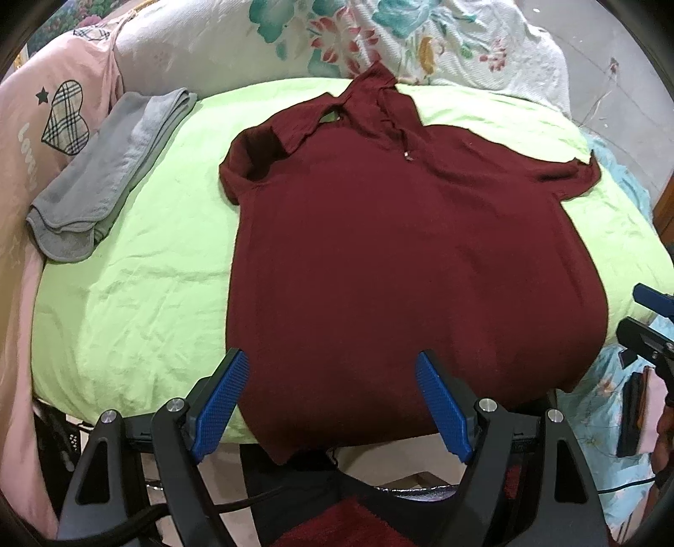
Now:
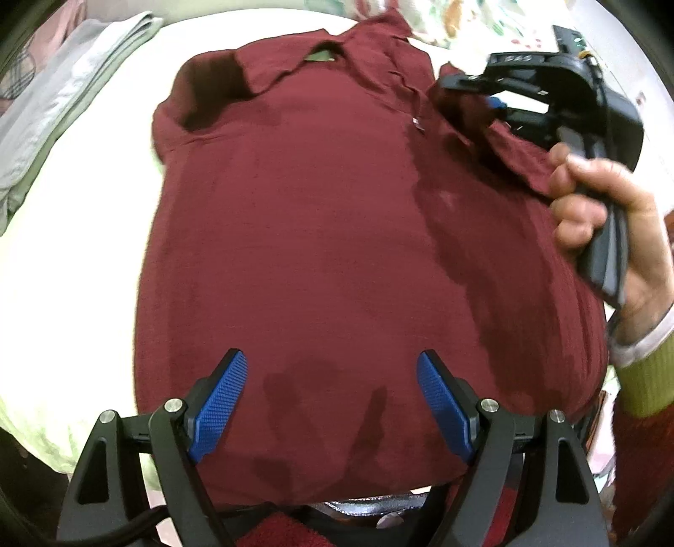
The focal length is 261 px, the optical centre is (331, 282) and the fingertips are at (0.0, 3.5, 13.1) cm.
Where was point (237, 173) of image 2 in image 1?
[290, 207]
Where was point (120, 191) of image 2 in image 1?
[204, 227]
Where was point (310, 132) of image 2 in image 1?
[333, 176]
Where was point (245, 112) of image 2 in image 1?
[286, 166]
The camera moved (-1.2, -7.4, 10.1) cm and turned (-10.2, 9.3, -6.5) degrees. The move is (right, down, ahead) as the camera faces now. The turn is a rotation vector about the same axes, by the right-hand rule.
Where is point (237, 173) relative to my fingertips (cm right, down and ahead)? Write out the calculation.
Same point in image 1: (290, 207)
Lens distortion: too large to triangulate
Depth by eye ≈ 18.7 cm
Right of the camera ≈ -7.6 cm
Down from the camera ≈ -8.8 cm
Offset = (right, down, depth) - fingertips = (-7.6, -8.8, 18.7) - (0.0, 3.5, 13.1) = (-7.6, -12.3, 5.6) cm
Between the fingers? no
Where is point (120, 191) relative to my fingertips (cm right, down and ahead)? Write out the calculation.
Same point in image 1: (204, 227)
Lens distortion: too large to triangulate
Depth by eye ≈ 18.1 cm
Right of the camera ≈ -20.7 cm
Down from the camera ≈ -9.0 cm
Offset = (right, down, depth) - fingertips = (-20.7, -9.0, 18.1) - (0.0, 3.5, 13.1) = (-20.7, -12.5, 5.0) cm
Between the fingers? no
